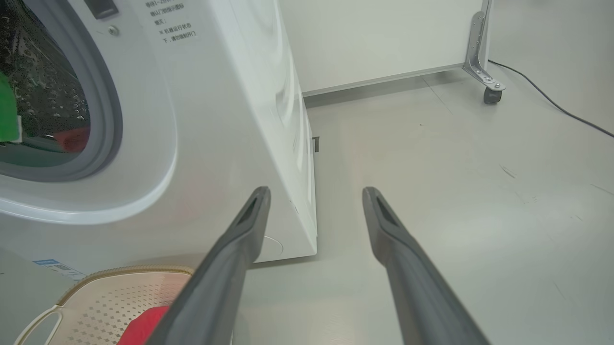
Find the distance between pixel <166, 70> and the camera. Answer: The depth is 0.208 m.
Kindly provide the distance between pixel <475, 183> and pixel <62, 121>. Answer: It comes to 0.749 m.
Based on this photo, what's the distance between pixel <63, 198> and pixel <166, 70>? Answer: They're about 0.319 m apart.
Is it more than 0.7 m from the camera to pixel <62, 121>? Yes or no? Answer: No.
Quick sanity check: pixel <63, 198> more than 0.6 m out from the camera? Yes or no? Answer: No.
